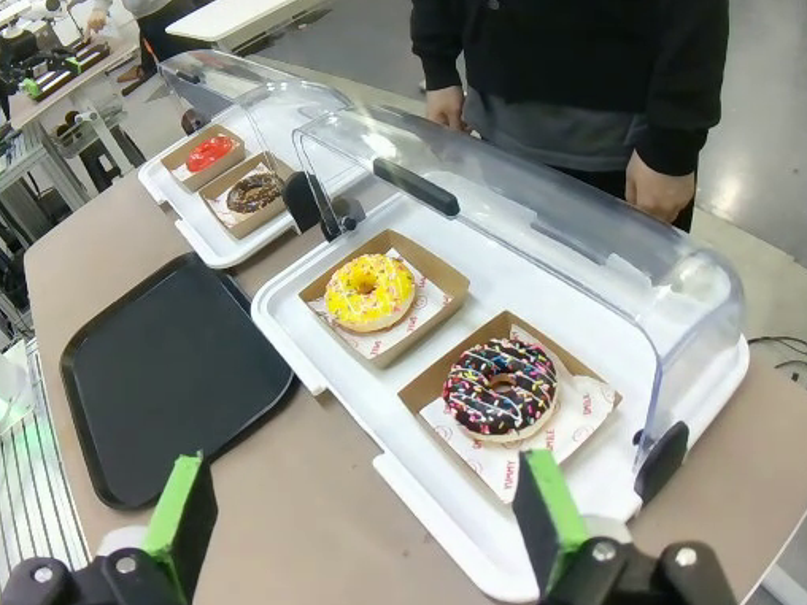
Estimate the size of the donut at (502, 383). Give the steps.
Physical size ≈ 9.1 cm
Edges: (444, 389), (555, 389)
Apparent size = 555 − 444 = 111 px
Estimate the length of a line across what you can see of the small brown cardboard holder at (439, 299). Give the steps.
Physical size ≈ 13.2 cm
Edges: (336, 337), (432, 254)
Apparent size = √((432 − 336)² + (337 − 254)²) = 127 px
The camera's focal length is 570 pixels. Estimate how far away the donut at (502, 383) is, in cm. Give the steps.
Depth = focal length × physical size / apparent size = 570 × 9.1 / 111 = 46.7 cm
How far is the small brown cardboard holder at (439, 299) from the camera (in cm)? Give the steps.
Depth = focal length × physical size / apparent size = 570 × 13.2 / 127 = 59.2 cm
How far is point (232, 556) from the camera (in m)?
0.46
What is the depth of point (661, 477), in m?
0.34
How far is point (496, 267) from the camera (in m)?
0.58
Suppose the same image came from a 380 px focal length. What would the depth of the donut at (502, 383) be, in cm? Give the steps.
Depth = focal length × physical size / apparent size = 380 × 9.1 / 111 = 31.2 cm
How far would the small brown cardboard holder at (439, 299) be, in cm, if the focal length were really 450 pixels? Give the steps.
Depth = focal length × physical size / apparent size = 450 × 13.2 / 127 = 46.8 cm
